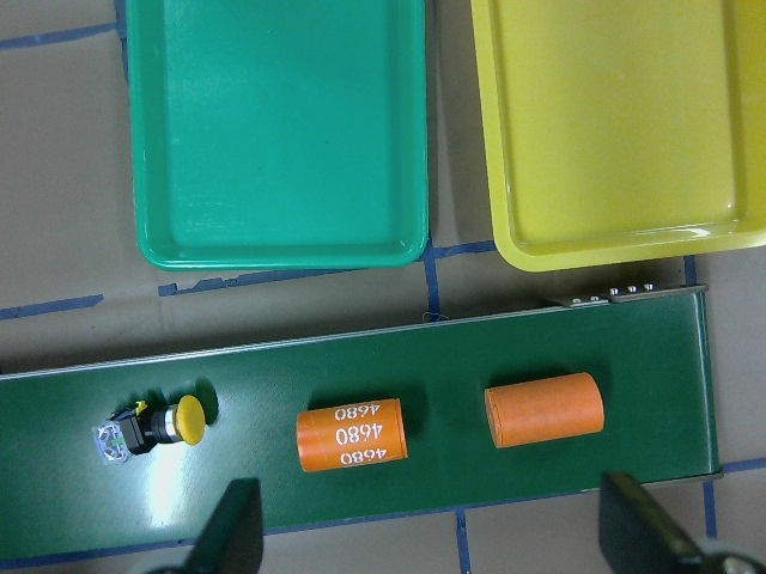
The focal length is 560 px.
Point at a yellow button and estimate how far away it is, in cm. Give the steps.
Position in the image: (189, 415)
Edges: (189, 395), (189, 444)
Size in pixels = 444 - 395 = 49 px
Physical size ~ 3.8 cm
Depth = focal length * physical size / size in pixels = 560 * 3.8 / 49 = 43.4 cm
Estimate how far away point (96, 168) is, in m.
0.504
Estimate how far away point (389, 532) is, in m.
0.526
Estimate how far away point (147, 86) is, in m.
0.483
